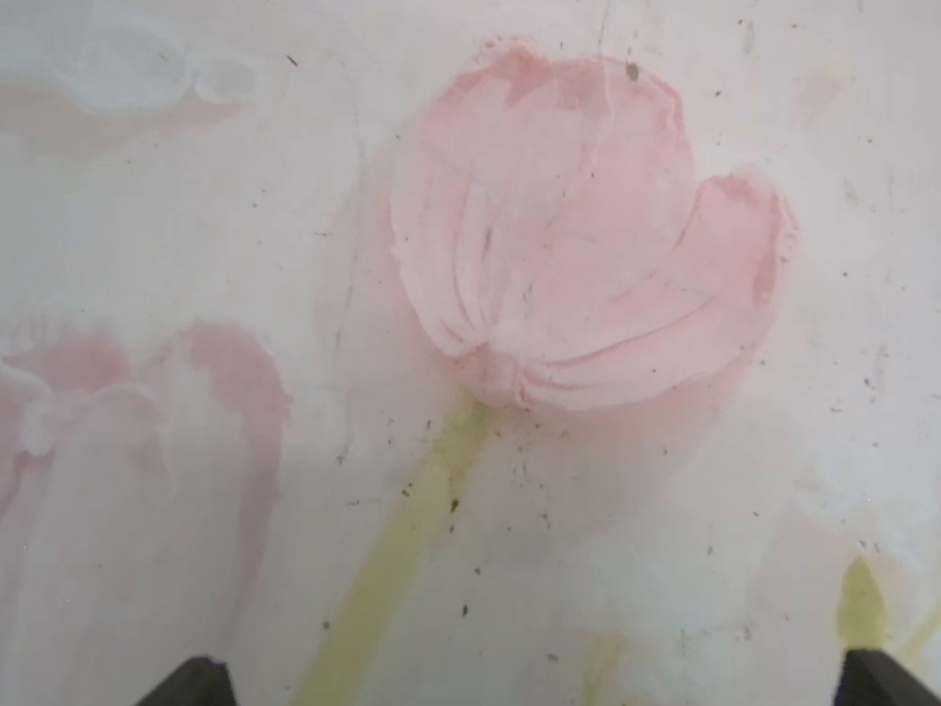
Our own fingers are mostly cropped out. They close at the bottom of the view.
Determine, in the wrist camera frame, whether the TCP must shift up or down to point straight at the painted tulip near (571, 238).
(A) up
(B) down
(A)
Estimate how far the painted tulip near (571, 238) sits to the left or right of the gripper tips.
right 0.3 in
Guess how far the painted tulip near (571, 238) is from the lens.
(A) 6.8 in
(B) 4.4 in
(A)
